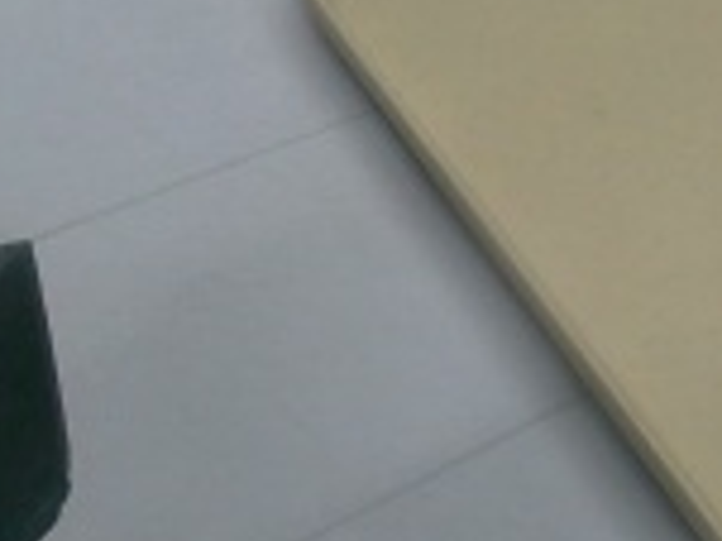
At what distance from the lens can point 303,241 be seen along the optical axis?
24.2 centimetres

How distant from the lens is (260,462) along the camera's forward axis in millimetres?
212

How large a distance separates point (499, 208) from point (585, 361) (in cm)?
4.8

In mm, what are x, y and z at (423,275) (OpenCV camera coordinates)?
(15, 1, 237)

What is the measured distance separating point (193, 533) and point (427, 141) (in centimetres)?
10.2

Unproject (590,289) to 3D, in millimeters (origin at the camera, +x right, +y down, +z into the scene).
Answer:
(52, 4, 231)

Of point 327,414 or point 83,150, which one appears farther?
point 83,150

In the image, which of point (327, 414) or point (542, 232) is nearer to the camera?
point (327, 414)

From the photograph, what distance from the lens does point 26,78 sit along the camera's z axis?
0.880 ft

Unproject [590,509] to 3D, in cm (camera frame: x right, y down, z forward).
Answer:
(4.7, 4.9, 20.5)

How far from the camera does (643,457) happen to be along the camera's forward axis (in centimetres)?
20.4

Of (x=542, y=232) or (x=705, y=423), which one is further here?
(x=542, y=232)

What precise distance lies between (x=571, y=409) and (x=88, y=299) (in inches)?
4.23

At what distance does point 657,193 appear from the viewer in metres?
0.246

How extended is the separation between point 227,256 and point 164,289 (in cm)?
1.6

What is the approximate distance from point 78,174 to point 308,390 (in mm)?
78

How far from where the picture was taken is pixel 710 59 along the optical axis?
0.883 ft

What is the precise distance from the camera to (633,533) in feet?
0.663

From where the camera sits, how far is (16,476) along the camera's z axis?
0.269ft

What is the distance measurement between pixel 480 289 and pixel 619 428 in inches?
1.75

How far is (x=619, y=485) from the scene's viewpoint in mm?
208
